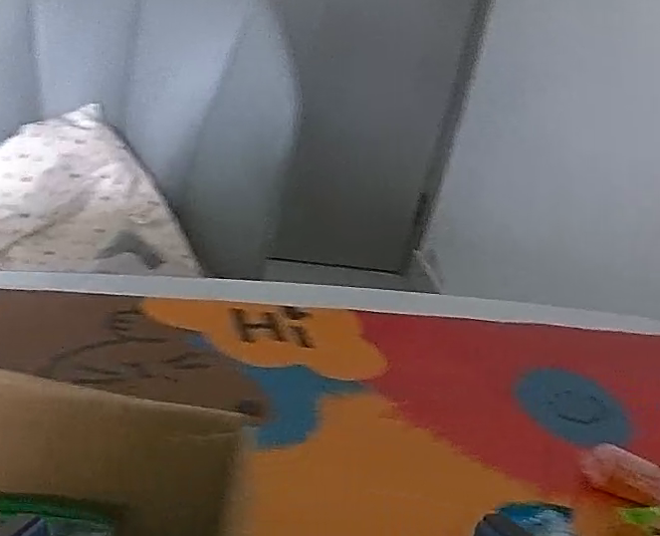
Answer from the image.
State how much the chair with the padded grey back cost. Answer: The photo doesn't show what the chair cost, so I can't tell.
From the viewpoint of this shot, is the spot at pixel <338, 124> under 500 centimeters away? Yes or no? Answer: Yes
Along the viewing direction, how far away is the spot at pixel <225, 371> (centimeters)? Answer: 45.4 centimeters
Can you see whether the spot at pixel <176, 78> or the cardboard box near <34, 400> is farther from the camera? Answer: The spot at pixel <176, 78>
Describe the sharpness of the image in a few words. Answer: Somewhat soft and grainy.
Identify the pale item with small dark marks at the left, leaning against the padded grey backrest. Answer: It looks like a pillow or cushion.
How far back from the lens is the spot at pixel <403, 4> (centimeters)? Answer: 192.1 centimeters
